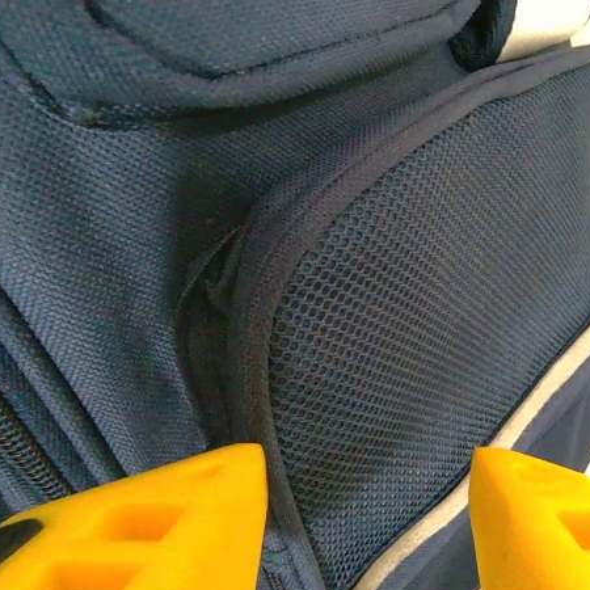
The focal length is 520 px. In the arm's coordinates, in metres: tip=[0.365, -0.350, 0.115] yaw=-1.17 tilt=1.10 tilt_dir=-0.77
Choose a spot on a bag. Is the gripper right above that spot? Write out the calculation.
Bag: pixel (317, 235)
Spot straight below the gripper: (311, 456)
Error right in the image: about 0.000 m
Error up in the image: about 0.043 m
Image right, in the arm's axes = (cos(yaw), sin(yaw)) = (cos(-1.17), sin(-1.17)) = (0.390, -0.921)
Image up, in the arm's axes = (-sin(yaw), cos(yaw)) = (0.921, 0.390)
Move = error right * image right + error up * image up = 0.000 * (0.390, -0.921) + 0.043 * (0.921, 0.390) = (0.040, 0.017) m
Target = tip + move = (0.365, -0.350) + (0.040, 0.017) = (0.405, -0.333) m
Distance to move = sqrt(0.040^2 + 0.017^2) = 0.043 m
Lined up (within 0.02 m)? 0.043 >= 0.02, so no
